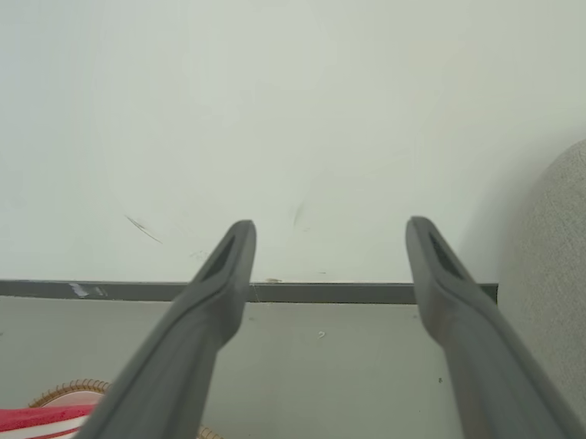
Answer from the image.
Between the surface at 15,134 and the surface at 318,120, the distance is 16.6 inches.
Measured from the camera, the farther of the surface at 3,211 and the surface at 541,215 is the surface at 3,211.
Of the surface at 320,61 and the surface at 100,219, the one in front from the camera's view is the surface at 320,61.
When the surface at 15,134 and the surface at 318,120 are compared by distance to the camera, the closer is the surface at 318,120.
